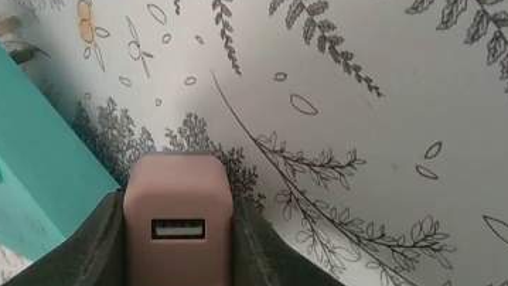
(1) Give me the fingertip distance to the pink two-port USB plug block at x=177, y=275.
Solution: about 24 mm
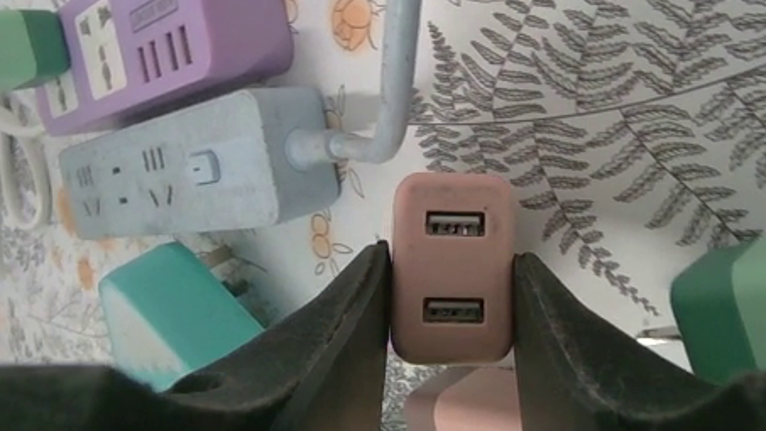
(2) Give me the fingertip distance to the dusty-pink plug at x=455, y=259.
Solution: about 13 mm
